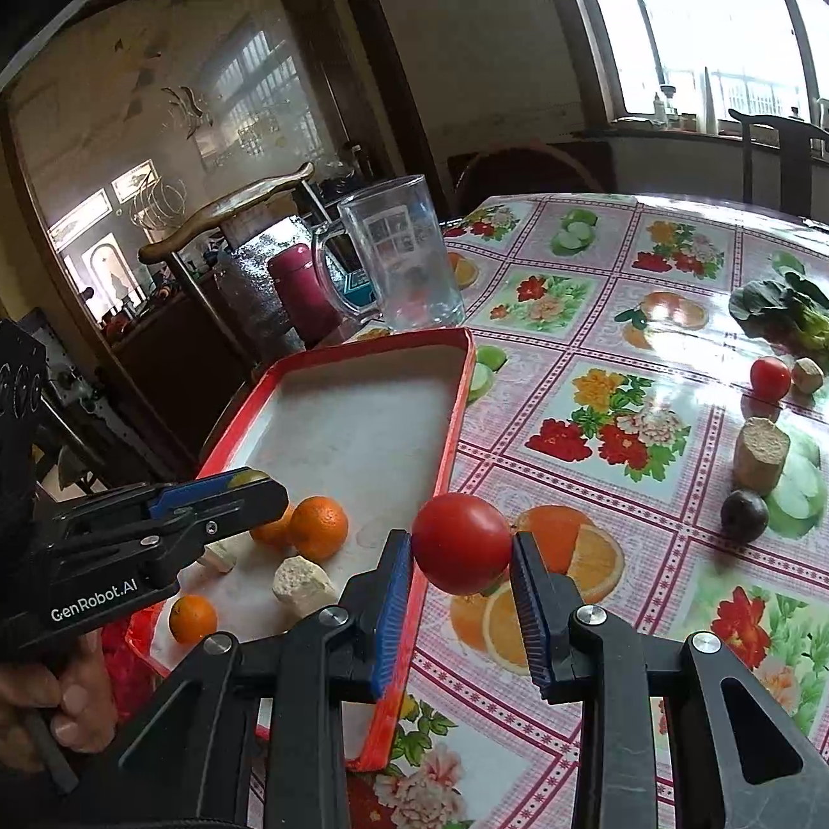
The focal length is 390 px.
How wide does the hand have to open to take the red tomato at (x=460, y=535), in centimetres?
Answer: 3.1 centimetres
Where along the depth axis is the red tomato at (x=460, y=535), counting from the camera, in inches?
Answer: 4.4 inches
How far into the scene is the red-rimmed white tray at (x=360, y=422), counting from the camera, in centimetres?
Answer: 30.1 centimetres
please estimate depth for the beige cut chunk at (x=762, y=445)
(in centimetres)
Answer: 16.5 centimetres
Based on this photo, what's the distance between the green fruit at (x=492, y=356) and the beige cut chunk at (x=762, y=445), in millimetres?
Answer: 219 millimetres
